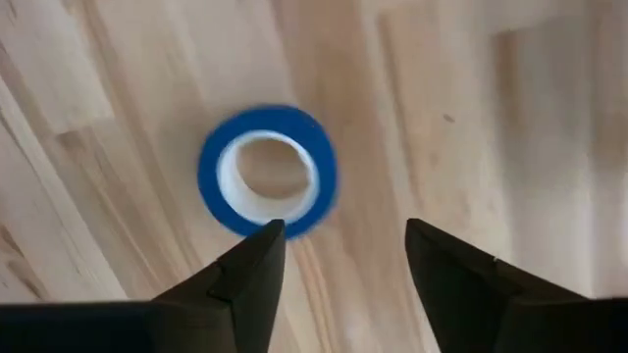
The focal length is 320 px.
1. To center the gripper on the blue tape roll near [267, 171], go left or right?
left
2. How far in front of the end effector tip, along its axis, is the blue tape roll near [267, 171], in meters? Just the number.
0.059
